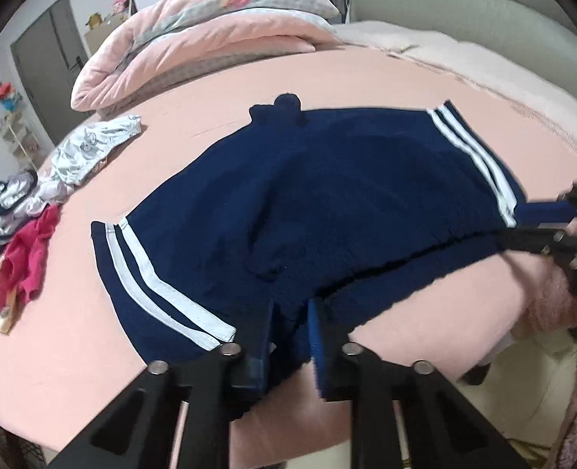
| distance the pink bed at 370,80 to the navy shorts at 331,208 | 392 millimetres. |
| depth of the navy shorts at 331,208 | 146 millimetres. |
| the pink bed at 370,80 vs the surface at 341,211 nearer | The surface at 341,211. |
